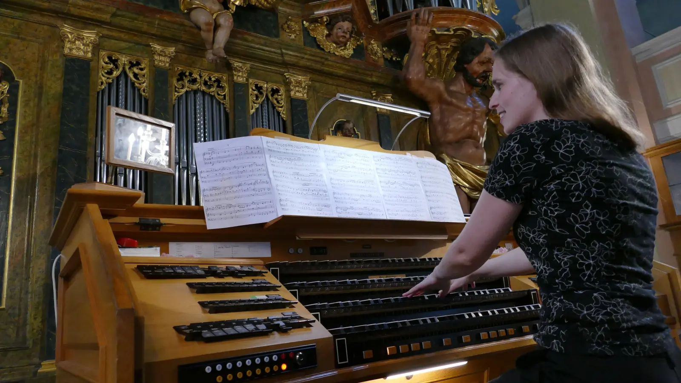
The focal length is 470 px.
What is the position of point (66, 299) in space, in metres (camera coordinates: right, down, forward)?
(-1.25, 0.49, 2.13)

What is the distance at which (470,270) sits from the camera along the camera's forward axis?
1.35 m

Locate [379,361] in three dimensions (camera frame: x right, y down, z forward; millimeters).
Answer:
(143, 615, 1695)

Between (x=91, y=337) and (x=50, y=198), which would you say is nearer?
(x=91, y=337)

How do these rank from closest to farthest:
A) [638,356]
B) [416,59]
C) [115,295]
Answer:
1. [638,356]
2. [115,295]
3. [416,59]

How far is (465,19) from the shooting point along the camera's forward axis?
17.2 ft

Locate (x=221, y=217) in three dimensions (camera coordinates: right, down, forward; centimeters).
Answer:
(-56, 12, 218)

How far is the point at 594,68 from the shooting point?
1.30m

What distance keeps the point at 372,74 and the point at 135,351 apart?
439 centimetres

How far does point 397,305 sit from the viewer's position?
2053mm

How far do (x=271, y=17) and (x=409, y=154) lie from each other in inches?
104

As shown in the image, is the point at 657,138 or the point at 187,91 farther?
the point at 657,138

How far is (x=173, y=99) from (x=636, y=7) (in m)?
8.00

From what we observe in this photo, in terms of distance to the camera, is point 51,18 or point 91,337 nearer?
point 91,337

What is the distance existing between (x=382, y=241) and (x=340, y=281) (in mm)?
597

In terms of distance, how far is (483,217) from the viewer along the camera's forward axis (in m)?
1.23

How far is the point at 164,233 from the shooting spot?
2.17 m

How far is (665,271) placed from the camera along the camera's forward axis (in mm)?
2939

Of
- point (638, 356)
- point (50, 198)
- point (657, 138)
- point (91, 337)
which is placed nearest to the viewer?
point (638, 356)

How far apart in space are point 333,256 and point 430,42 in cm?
373

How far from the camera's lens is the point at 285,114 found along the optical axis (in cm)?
459

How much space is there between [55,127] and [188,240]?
2052mm

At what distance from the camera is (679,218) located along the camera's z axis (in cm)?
643
